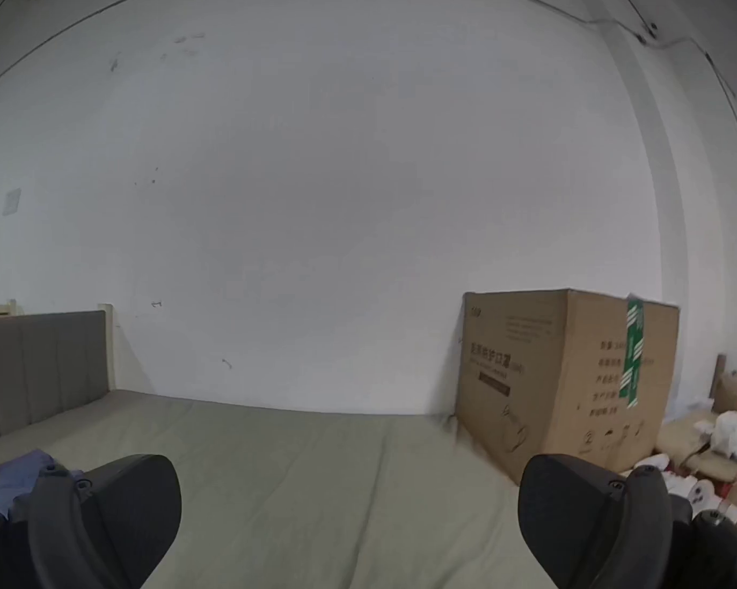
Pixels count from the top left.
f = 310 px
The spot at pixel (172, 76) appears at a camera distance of 108 cm.
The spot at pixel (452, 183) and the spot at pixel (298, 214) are 64 cm apart.
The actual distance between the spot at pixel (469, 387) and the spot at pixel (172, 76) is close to 200 cm.
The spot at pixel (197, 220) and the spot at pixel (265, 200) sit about 30 cm from each other.
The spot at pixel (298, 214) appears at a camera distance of 114 cm.
